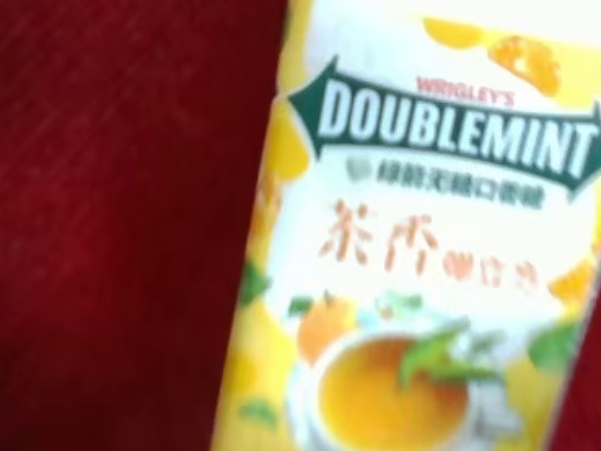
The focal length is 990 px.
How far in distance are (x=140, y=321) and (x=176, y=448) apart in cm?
2.5

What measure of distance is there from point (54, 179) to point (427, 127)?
0.071 metres

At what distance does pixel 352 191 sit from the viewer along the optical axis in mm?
111

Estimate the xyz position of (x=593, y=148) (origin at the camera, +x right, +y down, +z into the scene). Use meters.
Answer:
(0.032, -0.008, 0.108)

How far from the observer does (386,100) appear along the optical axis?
0.107 metres

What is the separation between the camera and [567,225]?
11.2 centimetres

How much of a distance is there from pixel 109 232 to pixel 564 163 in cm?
7.8

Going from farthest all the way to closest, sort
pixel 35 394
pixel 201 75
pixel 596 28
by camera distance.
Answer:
pixel 35 394, pixel 201 75, pixel 596 28

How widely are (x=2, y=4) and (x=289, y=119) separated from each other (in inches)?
2.32

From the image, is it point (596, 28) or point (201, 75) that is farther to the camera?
point (201, 75)

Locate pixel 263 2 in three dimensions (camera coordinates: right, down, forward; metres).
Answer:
(-0.006, -0.033, 0.145)

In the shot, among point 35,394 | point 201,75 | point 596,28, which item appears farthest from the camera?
point 35,394

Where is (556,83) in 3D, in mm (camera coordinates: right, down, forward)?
(28, -15, 106)

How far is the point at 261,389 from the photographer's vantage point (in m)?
0.121

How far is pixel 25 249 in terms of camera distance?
0.528 ft

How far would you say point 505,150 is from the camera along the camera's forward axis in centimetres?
10.9

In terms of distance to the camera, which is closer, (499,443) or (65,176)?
(499,443)

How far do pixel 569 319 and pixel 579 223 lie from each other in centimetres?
1.2

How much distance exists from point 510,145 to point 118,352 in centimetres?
8.4

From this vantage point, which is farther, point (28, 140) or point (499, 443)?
point (28, 140)

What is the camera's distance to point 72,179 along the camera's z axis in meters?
0.156

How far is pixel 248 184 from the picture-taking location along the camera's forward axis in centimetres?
15.6

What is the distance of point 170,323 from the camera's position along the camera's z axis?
16.4cm
